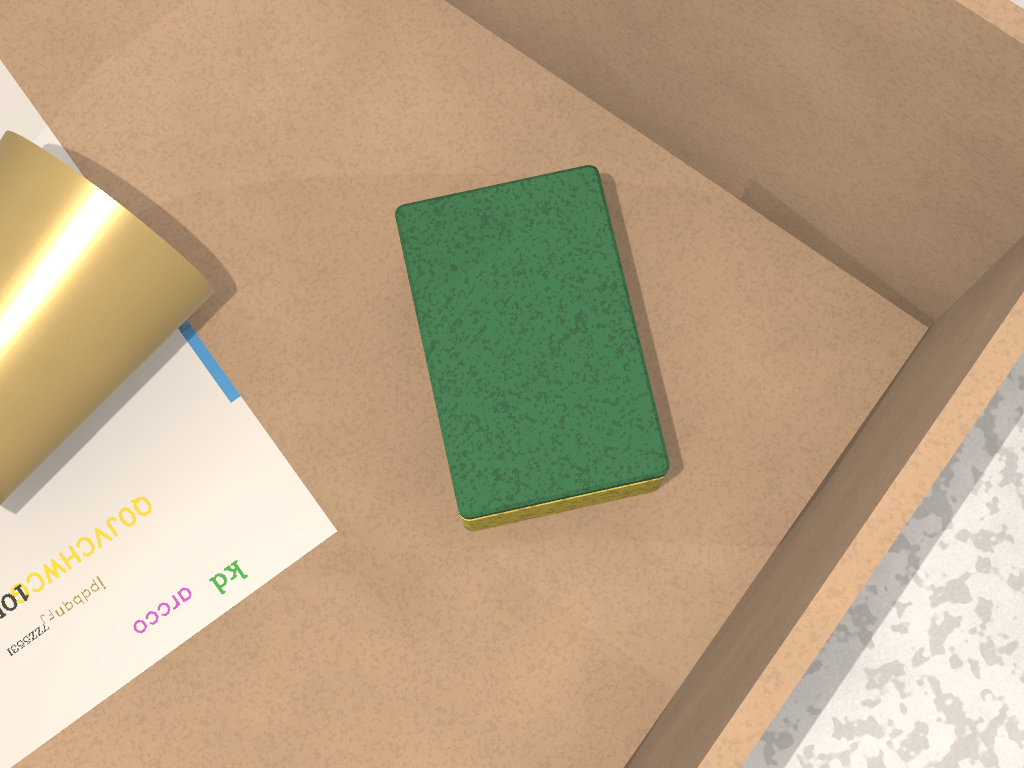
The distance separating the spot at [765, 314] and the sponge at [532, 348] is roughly 77 mm.
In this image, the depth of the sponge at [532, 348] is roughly 436 mm.
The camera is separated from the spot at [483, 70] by 488 mm.
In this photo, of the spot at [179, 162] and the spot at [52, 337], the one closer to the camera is the spot at [52, 337].
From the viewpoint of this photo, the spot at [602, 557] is 460 mm away.
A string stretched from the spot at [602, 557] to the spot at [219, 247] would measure 141 mm.
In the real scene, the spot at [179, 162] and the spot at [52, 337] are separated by 89 mm, point to point.
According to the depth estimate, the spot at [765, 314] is 473 mm from the camera.
